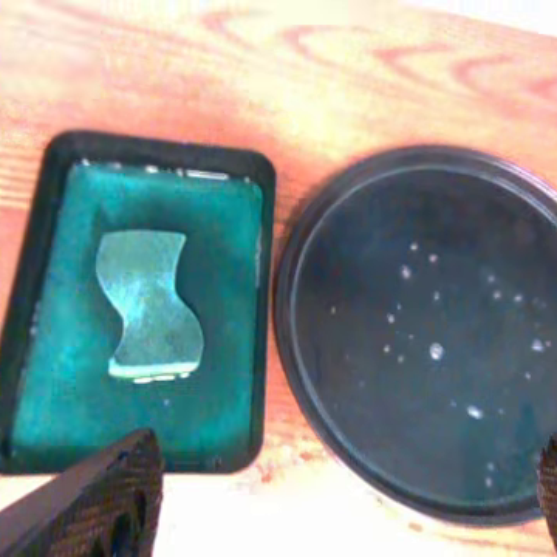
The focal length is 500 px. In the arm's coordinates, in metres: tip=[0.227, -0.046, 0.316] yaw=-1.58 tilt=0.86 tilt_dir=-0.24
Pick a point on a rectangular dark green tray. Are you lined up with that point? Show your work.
Rectangular dark green tray: at (39, 310)
Going straight down, the gripper lands at: (245, 469)
Error right in the picture ≈ -0.167 m
Error up in the picture ≈ 0.114 m
Picture right, in the arm's axes = (cos(yaw), sin(yaw)) = (cos(-1.58), sin(-1.58)) = (-0.009, -1.000)
Picture up, in the arm's axes = (-sin(yaw), cos(yaw)) = (1.000, -0.009)
Move = error right * picture right + error up * picture up = -0.167 * (-0.009, -1.000) + 0.114 * (1.000, -0.009) = (0.116, 0.166) m
Target = tip + move = (0.227, -0.046) + (0.116, 0.166) = (0.343, 0.120) m
Distance to move = sqrt(0.116^2 + 0.166^2) = 0.203 m
Lined up (within 0.02 m)? 0.203 >= 0.02, so no
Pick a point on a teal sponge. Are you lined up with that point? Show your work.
Teal sponge: at (146, 302)
Going straight down, the gripper lands at: (245, 469)
Error right in the picture ≈ -0.086 m
Error up in the picture ≈ 0.119 m
Picture right, in the arm's axes = (cos(yaw), sin(yaw)) = (cos(-1.58), sin(-1.58)) = (-0.009, -1.000)
Picture up, in the arm's axes = (-sin(yaw), cos(yaw)) = (1.000, -0.009)
Move = error right * picture right + error up * picture up = -0.086 * (-0.009, -1.000) + 0.119 * (1.000, -0.009) = (0.120, 0.085) m
Target = tip + move = (0.227, -0.046) + (0.120, 0.085) = (0.347, 0.039) m
Distance to move = sqrt(0.120^2 + 0.085^2) = 0.147 m
Lined up (within 0.02 m)? 0.147 >= 0.02, so no
